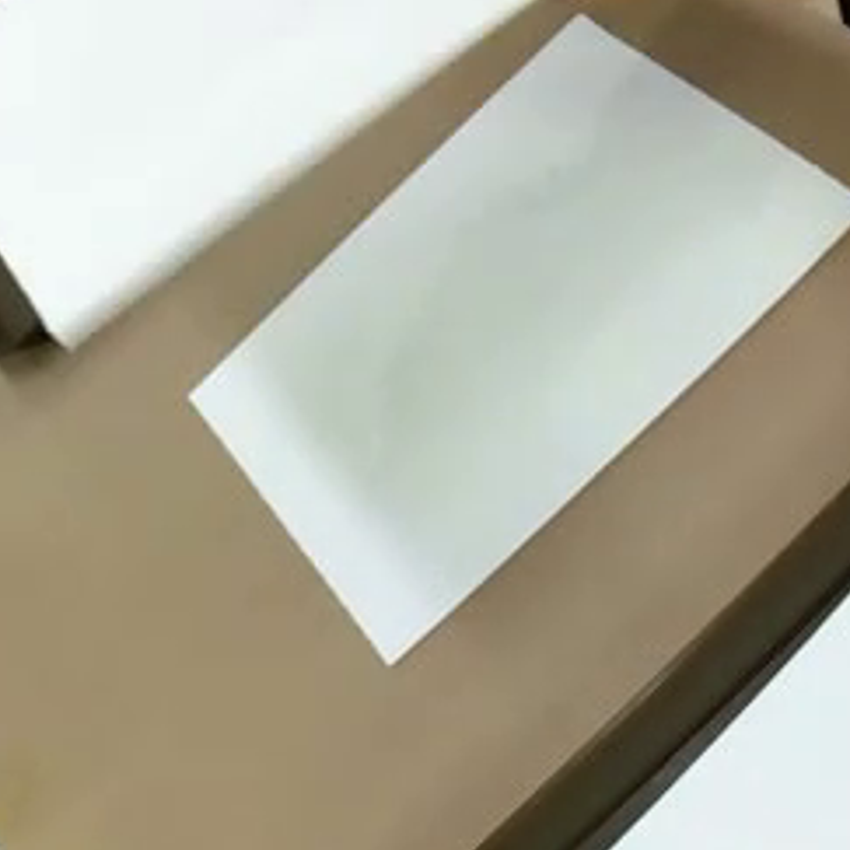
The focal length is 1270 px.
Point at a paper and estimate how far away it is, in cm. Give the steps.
Pixel: (606, 222)
Edge pixels: (291, 531), (726, 110)
Size in the image = √((726 - 291)² + (531 - 110)²) = 605 px
Real size ≈ 29.4 cm
Distance from the camera = focal length · real size / size in the image = 1270 · 29.4 / 605 = 61.7 cm
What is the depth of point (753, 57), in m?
0.57
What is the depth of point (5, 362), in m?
0.77
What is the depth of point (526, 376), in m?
0.57
